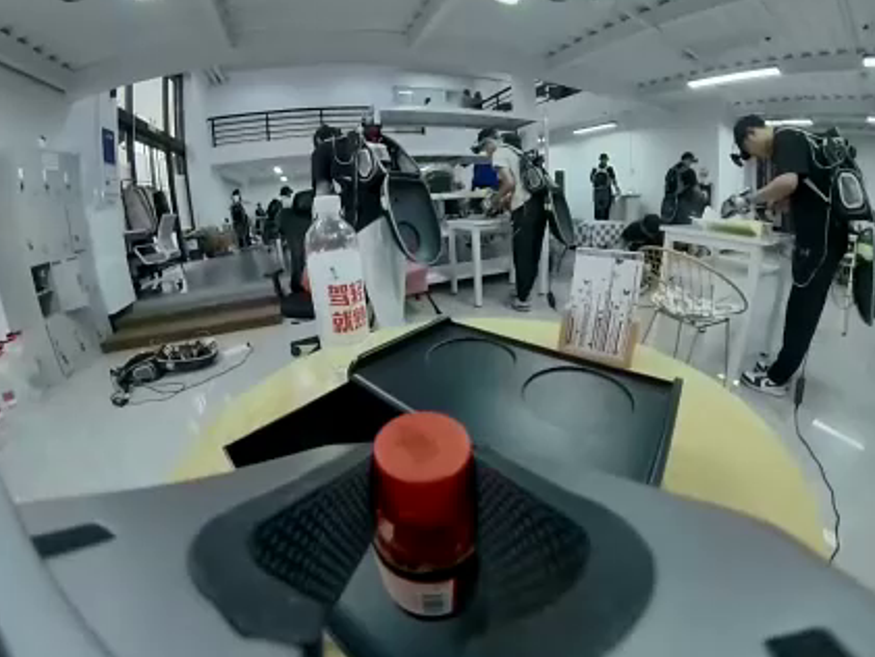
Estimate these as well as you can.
(1) In the real world, how wide is the small bottle at <333, 244> (inches)?
Solution: approx. 2.4 inches
(2) how long the small bottle at <333, 244> in real life
Answer in inches.
Solution: approx. 6.8 inches
